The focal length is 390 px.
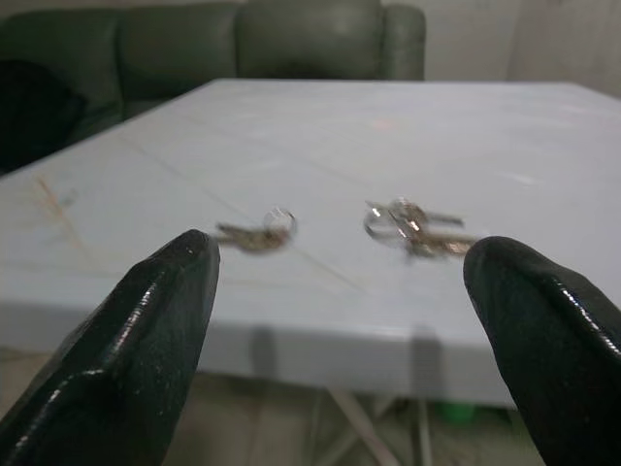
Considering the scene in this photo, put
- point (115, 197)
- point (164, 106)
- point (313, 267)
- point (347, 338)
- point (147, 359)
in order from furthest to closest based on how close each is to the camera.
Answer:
point (164, 106) → point (115, 197) → point (313, 267) → point (347, 338) → point (147, 359)

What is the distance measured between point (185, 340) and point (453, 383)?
148 millimetres

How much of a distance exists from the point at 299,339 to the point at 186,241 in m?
0.12

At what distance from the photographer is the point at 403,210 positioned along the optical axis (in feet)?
0.96

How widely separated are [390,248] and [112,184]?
271 mm

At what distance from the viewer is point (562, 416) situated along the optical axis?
6.7 cm

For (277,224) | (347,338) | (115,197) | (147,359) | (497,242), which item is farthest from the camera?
(115,197)

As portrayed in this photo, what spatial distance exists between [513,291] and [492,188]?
0.28 meters

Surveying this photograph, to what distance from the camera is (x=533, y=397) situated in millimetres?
75

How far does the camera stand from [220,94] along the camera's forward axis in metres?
0.78

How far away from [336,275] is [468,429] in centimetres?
85.8

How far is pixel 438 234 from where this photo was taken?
26.7cm

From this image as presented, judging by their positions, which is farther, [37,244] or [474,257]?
[37,244]

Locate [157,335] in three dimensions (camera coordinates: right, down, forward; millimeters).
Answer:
(-26, 18, 66)

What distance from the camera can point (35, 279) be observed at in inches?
9.49

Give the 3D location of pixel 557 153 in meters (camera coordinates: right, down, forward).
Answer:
(0.261, -0.077, 0.416)

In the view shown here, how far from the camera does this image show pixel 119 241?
279 millimetres

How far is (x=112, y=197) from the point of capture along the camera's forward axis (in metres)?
0.35

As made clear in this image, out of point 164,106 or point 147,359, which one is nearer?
point 147,359

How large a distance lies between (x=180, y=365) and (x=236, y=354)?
13.0 centimetres

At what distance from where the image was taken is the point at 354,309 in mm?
210

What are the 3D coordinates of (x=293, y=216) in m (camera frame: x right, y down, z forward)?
(-0.013, -0.008, 0.301)
